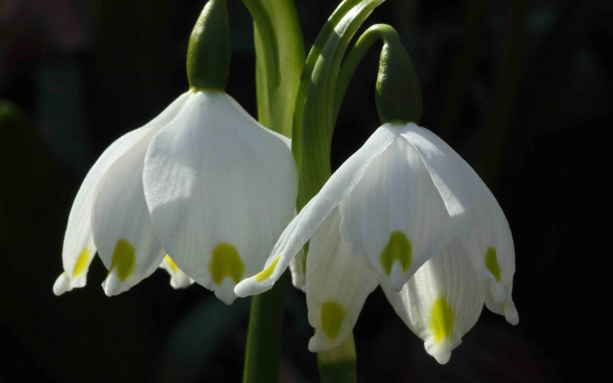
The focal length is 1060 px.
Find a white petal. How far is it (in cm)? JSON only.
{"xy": [218, 190], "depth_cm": 10.8}
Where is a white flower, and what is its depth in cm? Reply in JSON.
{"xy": [399, 243], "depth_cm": 10.3}
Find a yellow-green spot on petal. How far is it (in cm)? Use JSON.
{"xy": [442, 320], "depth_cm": 11.6}
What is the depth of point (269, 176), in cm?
11.2
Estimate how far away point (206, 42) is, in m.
0.12
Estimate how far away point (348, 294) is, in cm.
11.4
